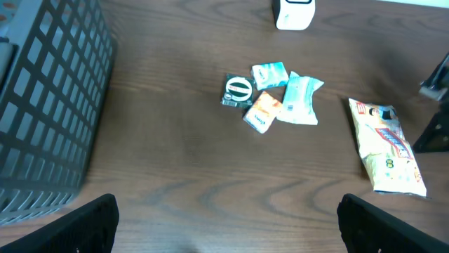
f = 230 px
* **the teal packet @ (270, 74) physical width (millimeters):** 73
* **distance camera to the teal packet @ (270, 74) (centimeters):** 49.5
